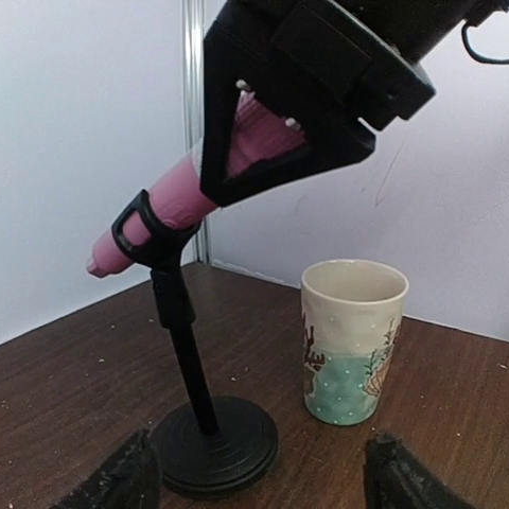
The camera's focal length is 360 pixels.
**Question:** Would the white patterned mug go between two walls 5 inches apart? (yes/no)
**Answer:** Yes.

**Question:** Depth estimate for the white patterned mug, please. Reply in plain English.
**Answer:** The distance from the camera to the white patterned mug is 10.6 inches.

